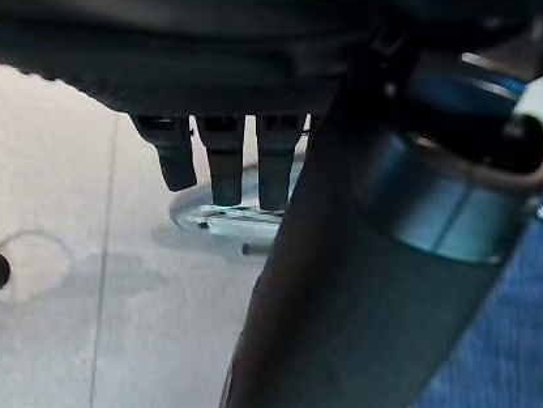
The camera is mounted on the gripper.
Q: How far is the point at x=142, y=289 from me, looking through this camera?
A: 59.7 cm
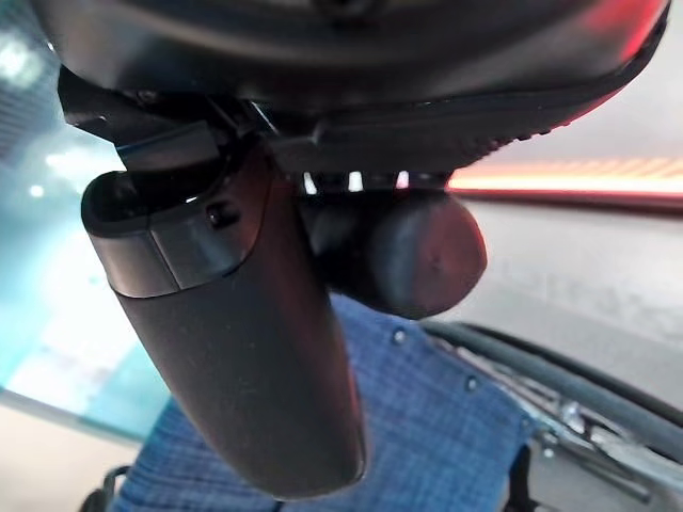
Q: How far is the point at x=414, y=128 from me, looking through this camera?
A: 6.4 cm
